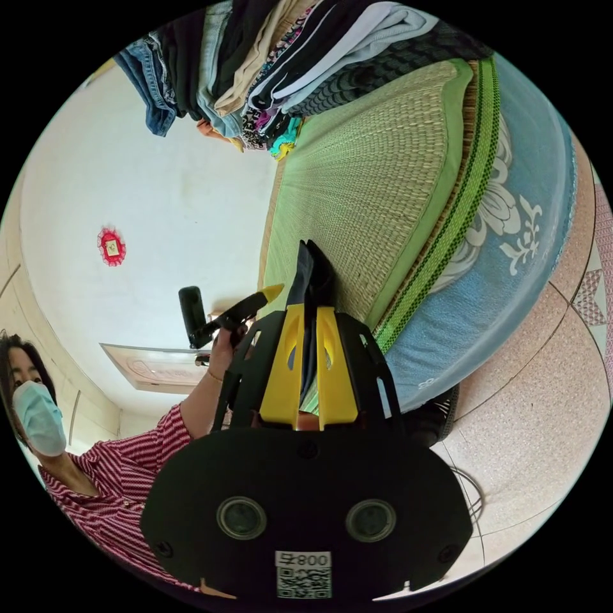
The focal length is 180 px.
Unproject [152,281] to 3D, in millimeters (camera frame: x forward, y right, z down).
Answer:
(1381, -1572, -293)

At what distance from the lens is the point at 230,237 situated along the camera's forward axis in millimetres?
1361

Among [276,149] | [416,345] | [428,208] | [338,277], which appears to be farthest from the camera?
[276,149]

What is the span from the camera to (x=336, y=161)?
29.9 centimetres

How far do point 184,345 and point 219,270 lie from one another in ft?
4.234

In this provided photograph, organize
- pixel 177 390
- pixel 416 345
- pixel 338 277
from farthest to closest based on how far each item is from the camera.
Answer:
pixel 177 390, pixel 338 277, pixel 416 345

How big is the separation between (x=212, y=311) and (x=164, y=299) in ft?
1.820

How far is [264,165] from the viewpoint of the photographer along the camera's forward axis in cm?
107.3

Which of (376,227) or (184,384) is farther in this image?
(184,384)

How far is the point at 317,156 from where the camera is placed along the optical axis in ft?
1.293

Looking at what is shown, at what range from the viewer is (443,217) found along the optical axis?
0.381 ft

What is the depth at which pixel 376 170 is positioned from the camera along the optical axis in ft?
0.625

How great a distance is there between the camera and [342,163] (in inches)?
11.01

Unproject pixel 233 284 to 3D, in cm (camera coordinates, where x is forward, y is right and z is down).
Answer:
(165.7, -74.9, -26.1)

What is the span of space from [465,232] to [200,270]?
1.805m

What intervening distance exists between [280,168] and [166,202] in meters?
0.946

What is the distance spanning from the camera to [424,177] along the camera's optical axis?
12.4 cm

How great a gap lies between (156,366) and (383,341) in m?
3.378

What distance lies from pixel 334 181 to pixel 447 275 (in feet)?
0.991

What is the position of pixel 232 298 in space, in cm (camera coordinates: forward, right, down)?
(176.2, -79.9, -13.2)

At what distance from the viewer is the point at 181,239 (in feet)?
4.066

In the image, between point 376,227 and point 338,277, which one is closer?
point 376,227

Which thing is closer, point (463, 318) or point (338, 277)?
point (463, 318)
